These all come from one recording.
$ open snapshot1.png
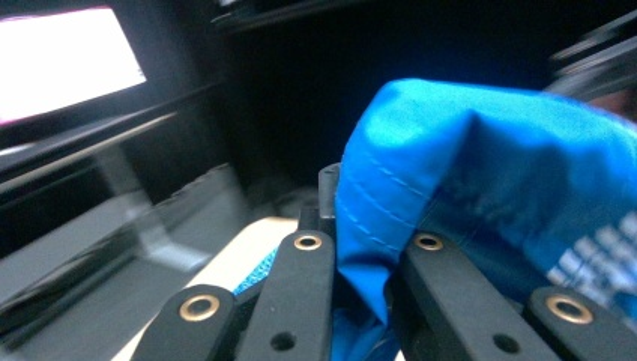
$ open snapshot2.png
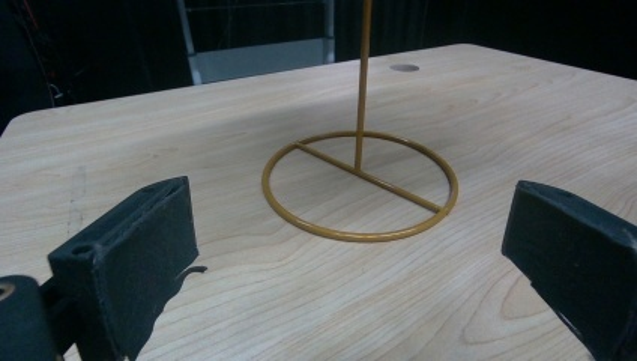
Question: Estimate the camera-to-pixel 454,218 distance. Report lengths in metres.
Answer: 0.231 m

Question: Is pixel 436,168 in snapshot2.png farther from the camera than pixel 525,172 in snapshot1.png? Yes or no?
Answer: yes

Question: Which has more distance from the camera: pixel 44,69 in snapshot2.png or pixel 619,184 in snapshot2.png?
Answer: pixel 44,69 in snapshot2.png

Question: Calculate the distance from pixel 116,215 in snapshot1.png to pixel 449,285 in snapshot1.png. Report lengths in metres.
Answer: 1.939 m

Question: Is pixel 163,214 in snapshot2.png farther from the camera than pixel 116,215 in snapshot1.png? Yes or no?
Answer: no

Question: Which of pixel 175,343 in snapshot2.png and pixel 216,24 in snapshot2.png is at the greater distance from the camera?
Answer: pixel 216,24 in snapshot2.png

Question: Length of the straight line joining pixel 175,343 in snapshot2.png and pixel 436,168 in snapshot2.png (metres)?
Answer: 0.233 m

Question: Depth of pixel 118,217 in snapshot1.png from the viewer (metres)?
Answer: 1.683 m

